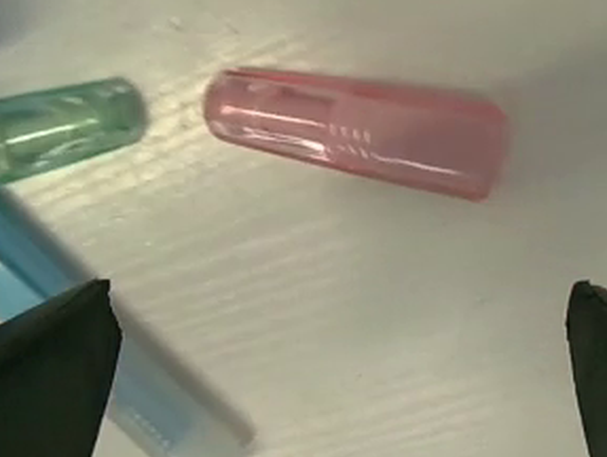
Q1. How far apart, point to point, are the pink marker @ [354, 134] and the point at [352, 34]? Report lengths in centimetres. Format: JSON
A1. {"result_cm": 2.9}

Q2. Is the point at [216, 381] further away from the camera than the pink marker @ [354, 134]? Format: JSON
A2. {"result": true}

Q3. What is the depth value of the point at [51, 174]? Report lengths in centimetres. Format: JSON
A3. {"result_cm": 26.1}

